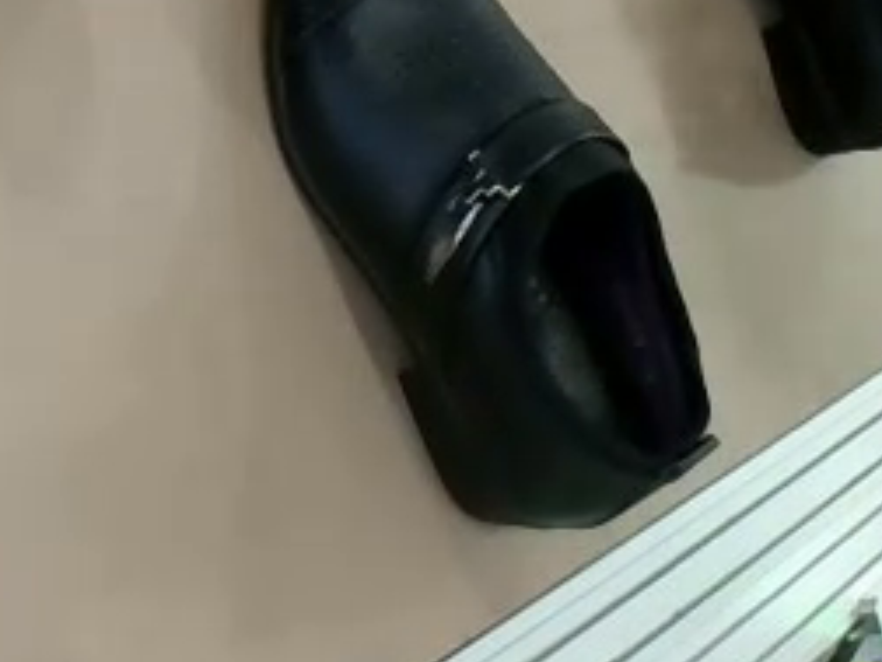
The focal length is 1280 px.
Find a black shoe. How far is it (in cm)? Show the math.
Location: (467, 183)
Edge pixels: (342, 243), (596, 117)
Span in pixels = √((596 − 342)² + (243 − 117)²) = 284 px
Physical span ≈ 10.0 cm
Distance = focal length × physical span ÷ span in pixels = 1280 × 10.0 ÷ 284 = 45.1 cm
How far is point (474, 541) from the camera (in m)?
0.491
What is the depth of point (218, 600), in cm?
41.2
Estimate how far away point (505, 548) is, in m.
0.501
